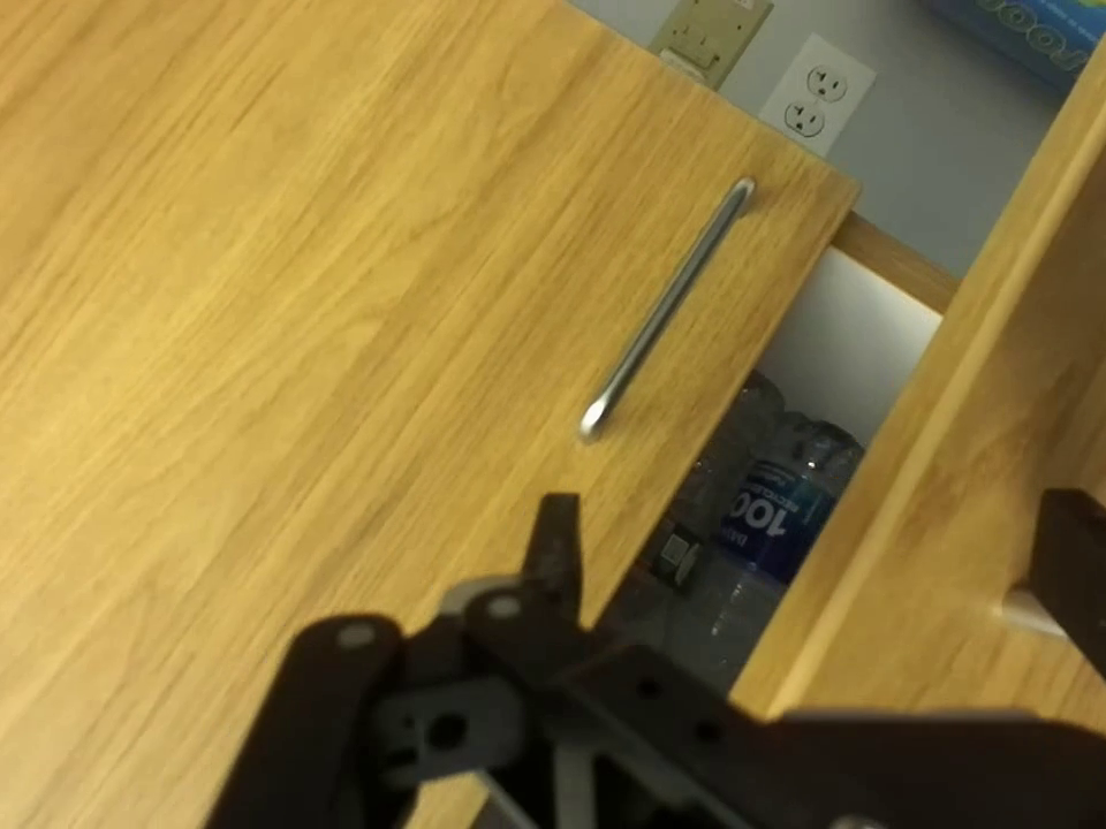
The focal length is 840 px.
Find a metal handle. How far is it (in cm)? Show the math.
Location: (730, 208)
Opposite edges: (583, 436), (748, 179)
Size in the image = √((748 - 583)² + (436 - 179)²) = 305 px
True size ≈ 10.4 cm
Depth = focal length · true size / size in the image = 840 · 10.4 / 305 = 28.6 cm
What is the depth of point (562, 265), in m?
0.305
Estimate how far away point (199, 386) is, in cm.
28.7
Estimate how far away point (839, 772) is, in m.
0.079
